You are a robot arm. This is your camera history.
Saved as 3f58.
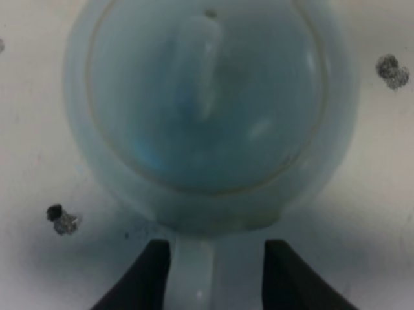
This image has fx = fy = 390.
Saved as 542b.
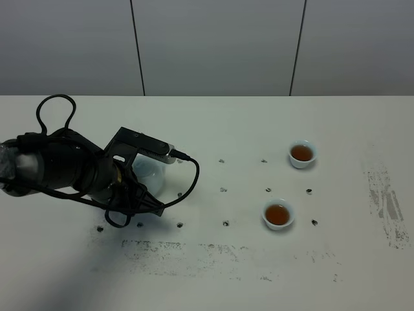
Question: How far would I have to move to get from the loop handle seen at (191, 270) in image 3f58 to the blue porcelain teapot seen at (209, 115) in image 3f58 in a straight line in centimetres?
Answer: about 5.9cm

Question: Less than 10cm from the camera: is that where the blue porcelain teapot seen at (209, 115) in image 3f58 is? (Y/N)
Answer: N

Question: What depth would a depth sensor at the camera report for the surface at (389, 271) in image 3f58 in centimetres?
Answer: about 14.7cm

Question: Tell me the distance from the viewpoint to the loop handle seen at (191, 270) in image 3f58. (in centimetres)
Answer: about 15.0cm

